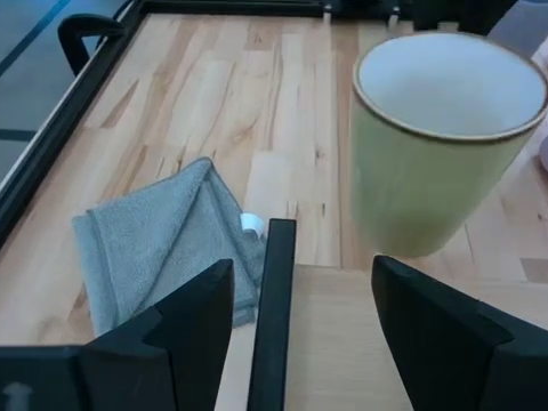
**Question:** How far are you from the grey cloth at (153,235)? Measure from the fingertips. Use inches. A rough figure will do.
**Answer:** 10 in

